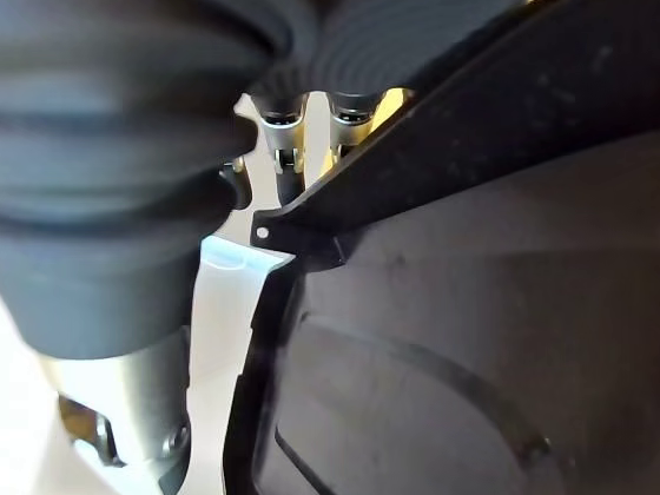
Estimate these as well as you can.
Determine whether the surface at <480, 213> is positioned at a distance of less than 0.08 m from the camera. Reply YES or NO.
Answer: NO
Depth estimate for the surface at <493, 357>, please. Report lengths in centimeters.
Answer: 13.1 cm or so.
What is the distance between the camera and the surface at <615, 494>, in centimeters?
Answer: Roughly 9.3 cm.
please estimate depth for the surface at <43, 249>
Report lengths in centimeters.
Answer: 6.9 cm from the camera.
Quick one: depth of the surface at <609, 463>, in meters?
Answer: 0.096 m.
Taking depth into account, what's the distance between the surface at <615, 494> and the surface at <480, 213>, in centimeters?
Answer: Just about 9.5 cm.
